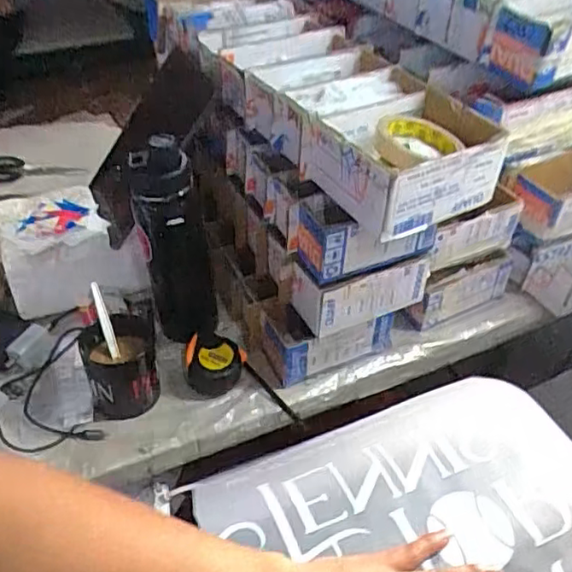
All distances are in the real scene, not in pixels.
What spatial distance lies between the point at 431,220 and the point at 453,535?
0.973ft

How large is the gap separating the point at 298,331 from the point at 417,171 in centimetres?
31.7

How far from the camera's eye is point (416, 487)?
0.500 metres

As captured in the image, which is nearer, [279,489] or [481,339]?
[279,489]

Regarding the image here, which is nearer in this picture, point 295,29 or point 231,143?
point 231,143

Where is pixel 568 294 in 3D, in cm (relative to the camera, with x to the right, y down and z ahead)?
(38.5, 1.1, 81.5)

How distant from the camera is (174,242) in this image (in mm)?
742

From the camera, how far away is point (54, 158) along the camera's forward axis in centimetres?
128.3

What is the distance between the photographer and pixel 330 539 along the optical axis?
0.466 meters

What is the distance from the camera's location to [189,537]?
371 millimetres

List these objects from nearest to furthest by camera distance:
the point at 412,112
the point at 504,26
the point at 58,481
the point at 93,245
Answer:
1. the point at 58,481
2. the point at 504,26
3. the point at 412,112
4. the point at 93,245

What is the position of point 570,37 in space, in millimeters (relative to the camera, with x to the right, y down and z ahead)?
(286, -250, 600)

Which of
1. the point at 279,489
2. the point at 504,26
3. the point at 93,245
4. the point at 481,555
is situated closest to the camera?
the point at 481,555

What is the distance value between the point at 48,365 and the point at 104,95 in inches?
30.74

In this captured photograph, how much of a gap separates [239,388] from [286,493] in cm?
25.6

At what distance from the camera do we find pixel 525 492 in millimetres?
492

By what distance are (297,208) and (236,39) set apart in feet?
0.948

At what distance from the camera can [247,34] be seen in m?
0.772

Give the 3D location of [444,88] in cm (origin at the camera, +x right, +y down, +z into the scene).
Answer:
(18.2, -22.8, 68.9)

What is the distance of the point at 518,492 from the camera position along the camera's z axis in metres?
0.492

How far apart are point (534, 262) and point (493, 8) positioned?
36.4cm

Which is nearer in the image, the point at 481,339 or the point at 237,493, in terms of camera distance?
the point at 237,493

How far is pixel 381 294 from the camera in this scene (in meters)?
0.708
